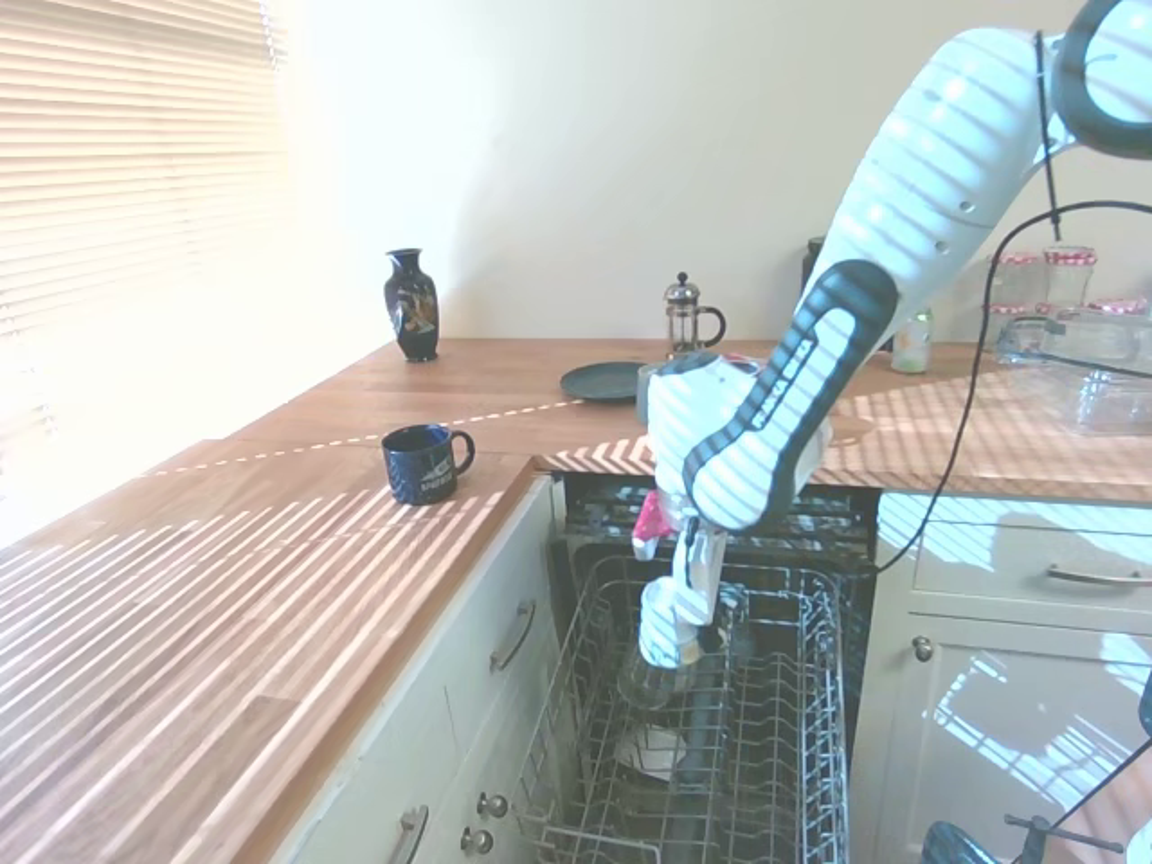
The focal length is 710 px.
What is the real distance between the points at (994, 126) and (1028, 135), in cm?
2.8
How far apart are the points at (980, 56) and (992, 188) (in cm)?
8.5
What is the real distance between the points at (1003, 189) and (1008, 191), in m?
0.008
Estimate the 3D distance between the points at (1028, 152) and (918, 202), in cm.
7.4
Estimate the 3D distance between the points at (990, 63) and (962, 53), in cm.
2.2
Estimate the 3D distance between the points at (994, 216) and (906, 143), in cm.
8.7
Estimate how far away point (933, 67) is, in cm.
49.6
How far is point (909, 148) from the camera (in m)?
0.50
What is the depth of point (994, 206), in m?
0.51
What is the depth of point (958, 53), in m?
0.48
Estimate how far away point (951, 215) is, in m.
0.51
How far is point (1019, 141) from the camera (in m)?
0.48
